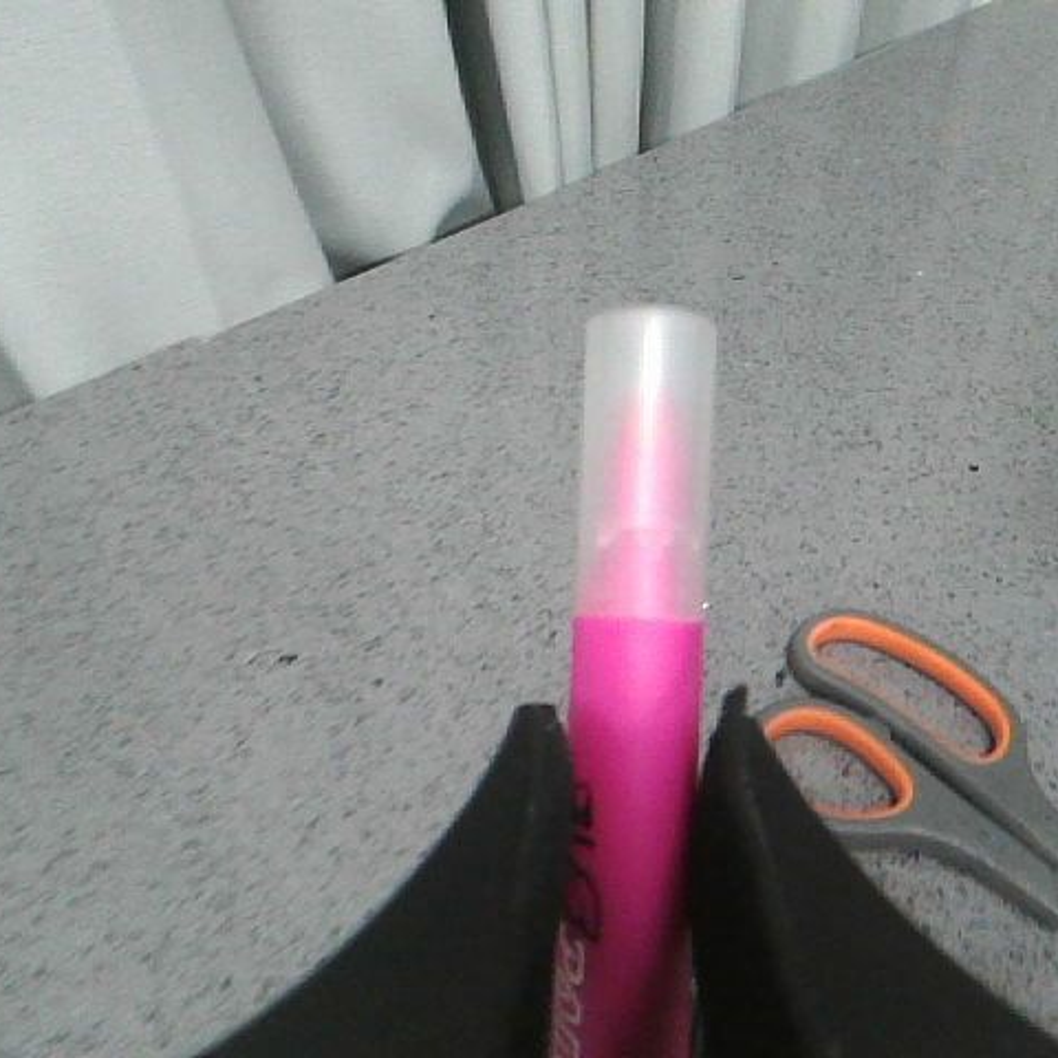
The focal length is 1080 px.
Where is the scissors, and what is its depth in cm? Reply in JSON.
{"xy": [975, 810], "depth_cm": 29.4}
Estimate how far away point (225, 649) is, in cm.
33.3
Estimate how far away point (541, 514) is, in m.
0.38
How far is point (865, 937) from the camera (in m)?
0.07
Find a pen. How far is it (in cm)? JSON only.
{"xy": [622, 990], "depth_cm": 10.4}
